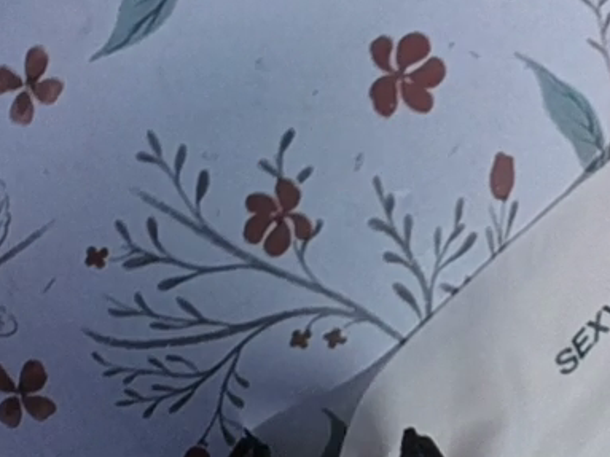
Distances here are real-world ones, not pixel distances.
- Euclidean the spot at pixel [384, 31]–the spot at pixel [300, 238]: 4 cm
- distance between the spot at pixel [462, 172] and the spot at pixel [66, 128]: 7 cm
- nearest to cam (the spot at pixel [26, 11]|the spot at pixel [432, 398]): the spot at pixel [26, 11]
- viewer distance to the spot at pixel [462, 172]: 10 cm
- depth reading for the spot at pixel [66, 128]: 8 cm
